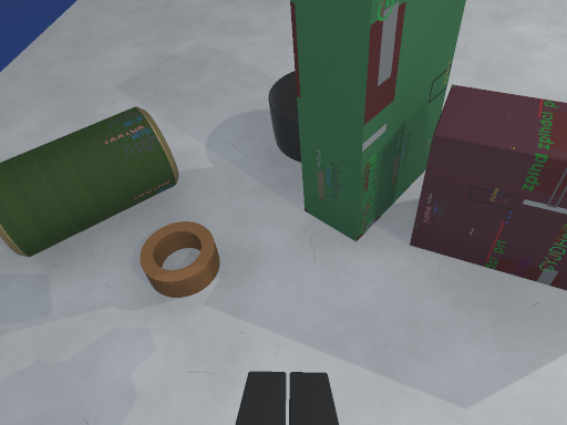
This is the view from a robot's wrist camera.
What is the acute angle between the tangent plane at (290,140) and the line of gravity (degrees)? Approx. 2 deg
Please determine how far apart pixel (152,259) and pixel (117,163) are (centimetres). Approx. 7.2 cm
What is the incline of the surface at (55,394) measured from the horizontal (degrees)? Approx. 0 deg
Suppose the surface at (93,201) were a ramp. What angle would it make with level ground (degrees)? Approx. 84 deg
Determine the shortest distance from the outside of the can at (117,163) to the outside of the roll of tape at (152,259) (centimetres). Approx. 3.5 cm
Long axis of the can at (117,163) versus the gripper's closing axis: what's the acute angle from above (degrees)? Approx. 36 deg
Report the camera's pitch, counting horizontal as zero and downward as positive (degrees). Approx. 48 deg
